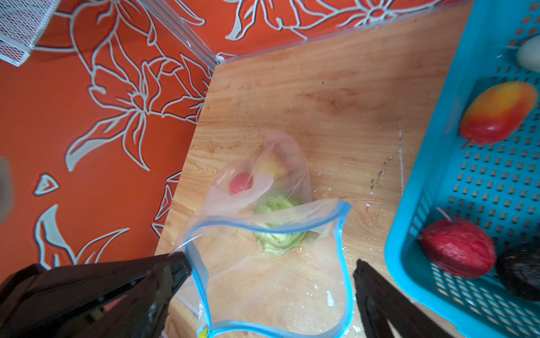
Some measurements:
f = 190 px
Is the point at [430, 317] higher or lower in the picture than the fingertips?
The point at [430, 317] is lower in the picture.
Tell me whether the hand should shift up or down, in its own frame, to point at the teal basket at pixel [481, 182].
Move the gripper down.
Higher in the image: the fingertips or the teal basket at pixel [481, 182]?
The teal basket at pixel [481, 182] is higher in the image.
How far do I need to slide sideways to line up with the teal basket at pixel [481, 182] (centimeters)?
About 28.3 centimeters to the right.
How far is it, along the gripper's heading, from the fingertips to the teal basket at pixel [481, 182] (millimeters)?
Roughly 142 millimeters ahead of the tips.
